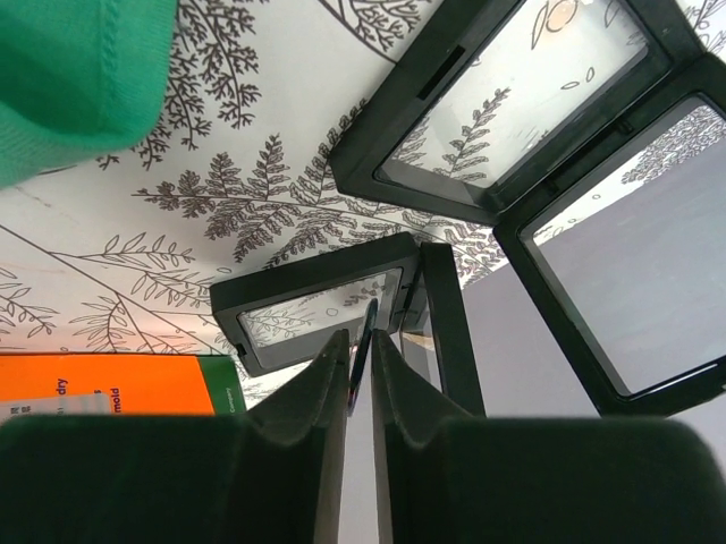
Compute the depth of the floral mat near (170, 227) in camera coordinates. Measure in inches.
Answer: Approximately 4.3 in
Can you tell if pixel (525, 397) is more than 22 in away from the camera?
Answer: No
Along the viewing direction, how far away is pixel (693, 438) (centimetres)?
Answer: Approximately 3.4 cm
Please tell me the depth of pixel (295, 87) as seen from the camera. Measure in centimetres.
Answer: Approximately 8.8 cm
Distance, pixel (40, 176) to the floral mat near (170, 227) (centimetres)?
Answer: Approximately 3.0 cm
